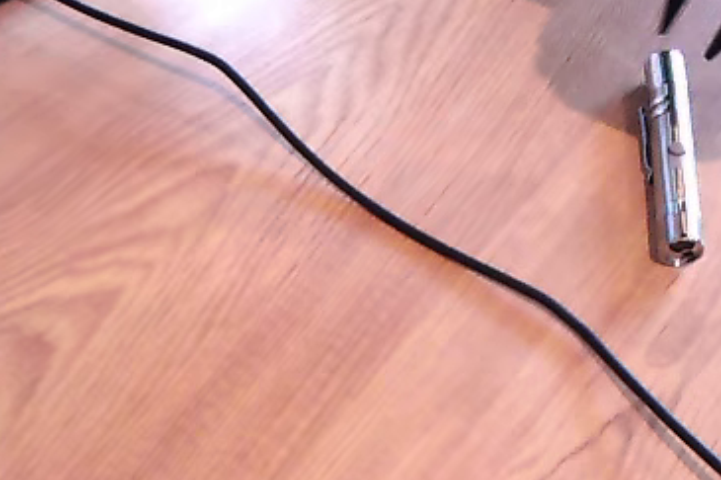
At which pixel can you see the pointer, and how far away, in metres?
(x=666, y=182), 0.36 meters

